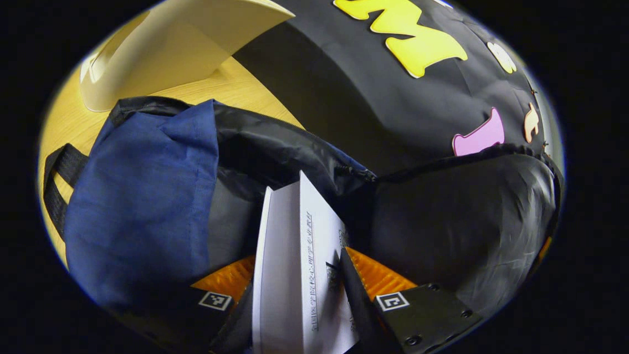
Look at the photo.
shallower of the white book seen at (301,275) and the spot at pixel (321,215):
white book seen at (301,275)
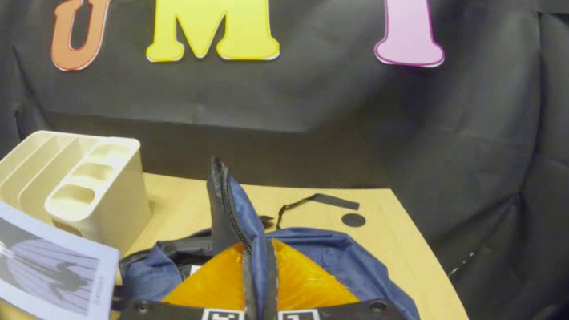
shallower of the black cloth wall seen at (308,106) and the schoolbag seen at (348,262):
schoolbag
